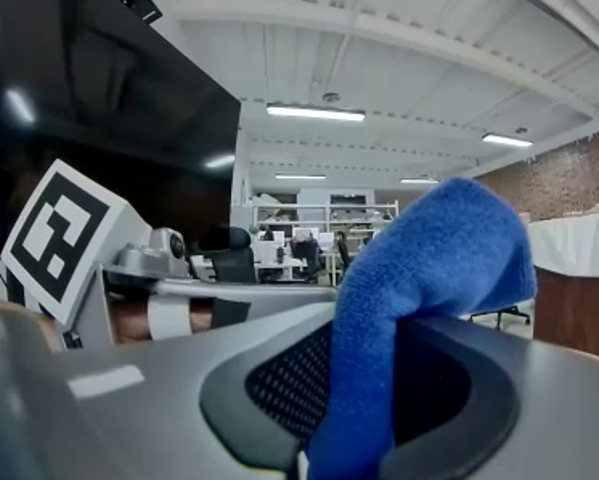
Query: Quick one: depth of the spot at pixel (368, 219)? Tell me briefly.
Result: The spot at pixel (368, 219) lies at roughly 4645 millimetres from the camera.
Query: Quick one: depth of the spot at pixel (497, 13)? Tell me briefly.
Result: The spot at pixel (497, 13) lies at roughly 984 millimetres from the camera.
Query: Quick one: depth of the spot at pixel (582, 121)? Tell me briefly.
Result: The spot at pixel (582, 121) lies at roughly 1859 millimetres from the camera.
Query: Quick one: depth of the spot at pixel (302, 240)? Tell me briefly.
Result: The spot at pixel (302, 240) lies at roughly 4415 millimetres from the camera.
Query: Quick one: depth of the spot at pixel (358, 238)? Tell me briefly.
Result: The spot at pixel (358, 238) lies at roughly 4678 millimetres from the camera.
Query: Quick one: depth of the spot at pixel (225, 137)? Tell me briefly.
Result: The spot at pixel (225, 137) lies at roughly 1007 millimetres from the camera.
